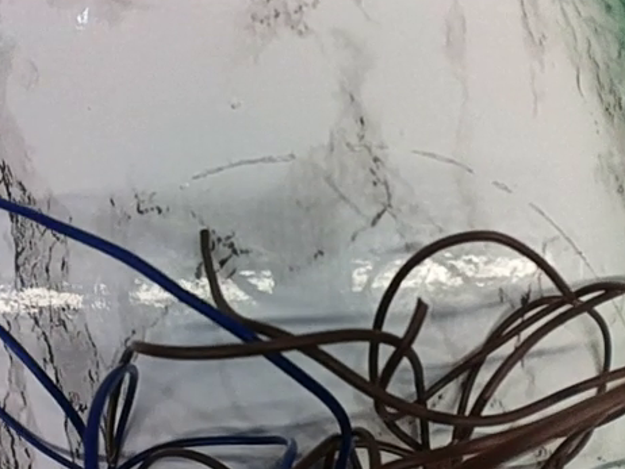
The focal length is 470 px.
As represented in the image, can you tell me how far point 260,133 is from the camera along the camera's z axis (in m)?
0.100

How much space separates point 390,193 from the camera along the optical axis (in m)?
0.099

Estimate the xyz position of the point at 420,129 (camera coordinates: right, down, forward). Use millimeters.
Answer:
(24, -23, 100)

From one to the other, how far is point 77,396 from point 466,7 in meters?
0.133

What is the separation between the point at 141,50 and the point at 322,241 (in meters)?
0.063

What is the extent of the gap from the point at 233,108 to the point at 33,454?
3.86 inches

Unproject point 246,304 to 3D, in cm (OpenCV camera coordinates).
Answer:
(-1.4, 1.5, 9.7)

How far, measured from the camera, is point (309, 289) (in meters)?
0.097

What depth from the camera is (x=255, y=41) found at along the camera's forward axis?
10.2 centimetres

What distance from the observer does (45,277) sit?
0.318 feet

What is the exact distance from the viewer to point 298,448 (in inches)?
3.66

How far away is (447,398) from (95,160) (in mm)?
96

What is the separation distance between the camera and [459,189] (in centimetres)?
9.9

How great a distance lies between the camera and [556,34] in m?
0.103

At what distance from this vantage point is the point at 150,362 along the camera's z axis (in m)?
0.095

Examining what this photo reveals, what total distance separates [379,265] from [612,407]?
0.070m

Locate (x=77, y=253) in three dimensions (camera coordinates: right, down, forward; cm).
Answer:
(-5.4, 0.4, 9.8)

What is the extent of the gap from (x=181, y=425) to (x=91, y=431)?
2.2 centimetres
